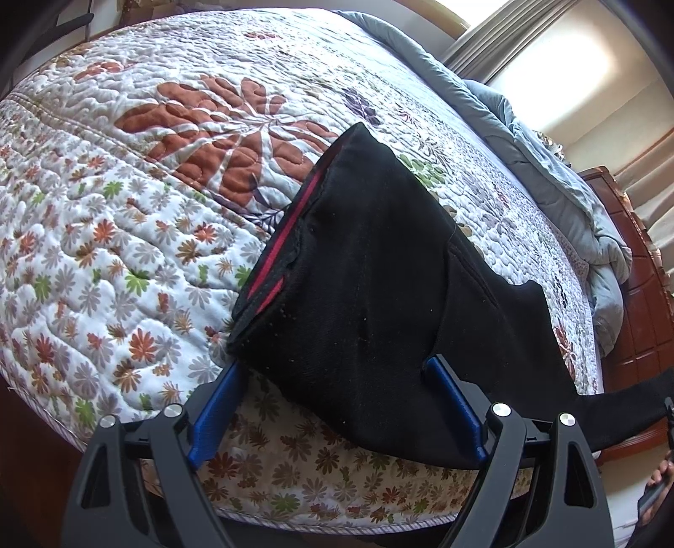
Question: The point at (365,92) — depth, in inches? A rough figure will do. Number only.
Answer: 13

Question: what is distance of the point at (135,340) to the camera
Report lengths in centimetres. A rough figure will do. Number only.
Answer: 8

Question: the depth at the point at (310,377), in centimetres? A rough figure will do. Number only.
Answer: 8

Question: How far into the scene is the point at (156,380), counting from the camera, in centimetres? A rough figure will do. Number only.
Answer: 8

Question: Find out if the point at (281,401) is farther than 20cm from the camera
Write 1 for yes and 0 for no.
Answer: 0

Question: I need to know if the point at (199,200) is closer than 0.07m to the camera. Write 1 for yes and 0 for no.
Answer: 0

